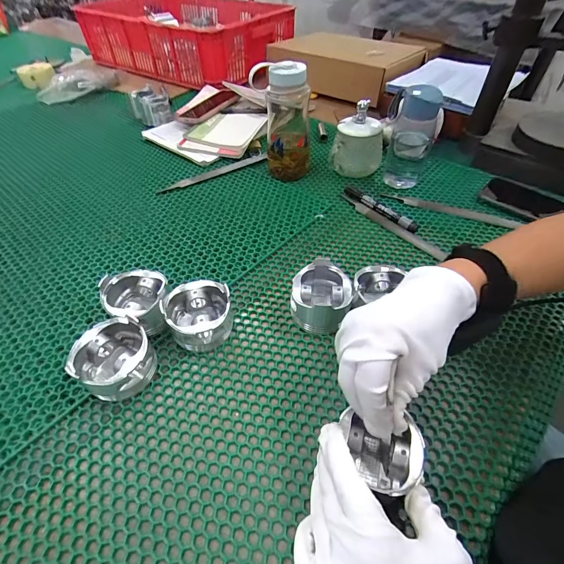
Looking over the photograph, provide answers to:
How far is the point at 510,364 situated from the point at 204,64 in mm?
921

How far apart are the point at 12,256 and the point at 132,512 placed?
41.1 centimetres

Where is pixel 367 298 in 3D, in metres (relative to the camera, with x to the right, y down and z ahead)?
(0.109, 0.021, 0.406)

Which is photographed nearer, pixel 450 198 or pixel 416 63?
pixel 450 198

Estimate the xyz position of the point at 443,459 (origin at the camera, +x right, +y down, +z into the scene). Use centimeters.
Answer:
(14.9, 16.3, 29.4)

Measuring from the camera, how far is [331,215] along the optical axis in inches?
21.10

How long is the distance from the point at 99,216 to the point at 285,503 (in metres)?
0.504

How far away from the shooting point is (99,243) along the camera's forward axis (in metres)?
0.493

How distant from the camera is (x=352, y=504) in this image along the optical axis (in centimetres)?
22.0

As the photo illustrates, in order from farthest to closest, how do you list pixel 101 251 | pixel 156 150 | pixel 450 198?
1. pixel 156 150
2. pixel 450 198
3. pixel 101 251

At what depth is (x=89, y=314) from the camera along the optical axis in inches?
15.84

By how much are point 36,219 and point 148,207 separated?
7.10 inches

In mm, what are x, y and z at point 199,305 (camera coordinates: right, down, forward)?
(-99, 28, 382)

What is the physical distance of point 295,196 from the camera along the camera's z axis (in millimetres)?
568

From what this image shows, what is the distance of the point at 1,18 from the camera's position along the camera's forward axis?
4.402 ft

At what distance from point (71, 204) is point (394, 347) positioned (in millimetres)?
583

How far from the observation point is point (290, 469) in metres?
0.291

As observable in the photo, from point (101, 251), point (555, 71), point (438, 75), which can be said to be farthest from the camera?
point (555, 71)

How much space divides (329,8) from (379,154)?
79.20 inches

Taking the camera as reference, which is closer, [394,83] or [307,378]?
[307,378]

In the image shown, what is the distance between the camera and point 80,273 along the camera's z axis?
0.449m

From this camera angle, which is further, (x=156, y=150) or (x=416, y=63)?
(x=416, y=63)

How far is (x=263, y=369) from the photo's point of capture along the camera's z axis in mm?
357
